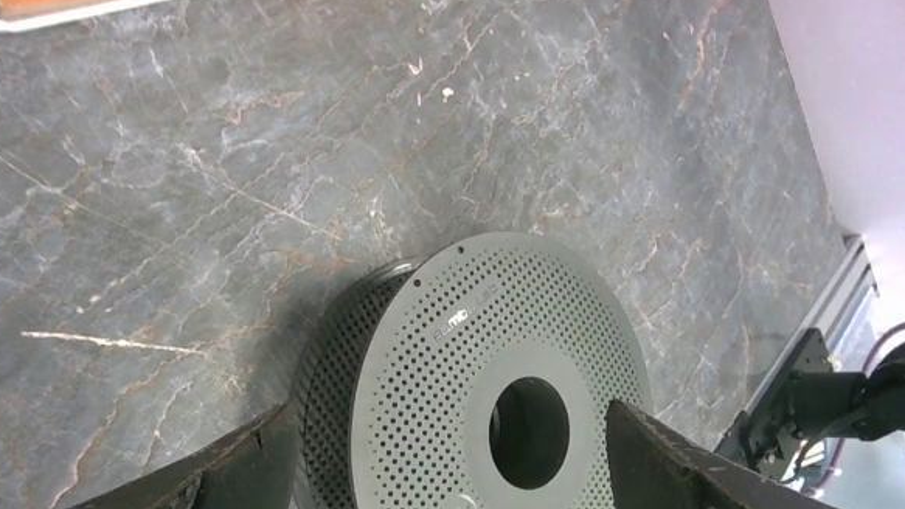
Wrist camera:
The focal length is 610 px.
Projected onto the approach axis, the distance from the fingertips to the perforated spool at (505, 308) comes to 11.9 cm.
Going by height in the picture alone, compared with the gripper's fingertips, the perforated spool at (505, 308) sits higher.
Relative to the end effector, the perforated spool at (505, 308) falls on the right.
